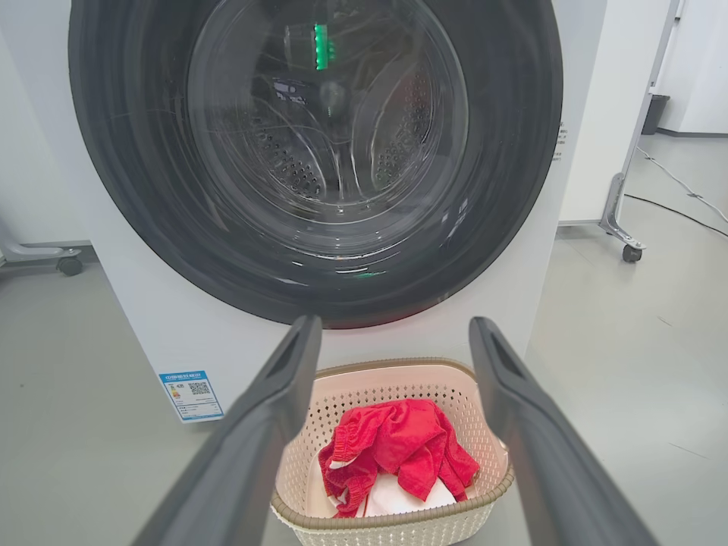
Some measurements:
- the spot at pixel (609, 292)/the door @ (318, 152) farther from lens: The spot at pixel (609, 292)
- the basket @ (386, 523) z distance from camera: 34.7 cm
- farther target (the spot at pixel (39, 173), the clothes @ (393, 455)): The spot at pixel (39, 173)
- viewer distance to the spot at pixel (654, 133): 283.0 cm
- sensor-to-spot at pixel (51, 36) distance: 35.7 cm
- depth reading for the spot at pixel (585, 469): 5.2 cm
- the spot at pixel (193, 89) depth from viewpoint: 40.3 cm
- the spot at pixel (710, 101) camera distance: 252.6 cm
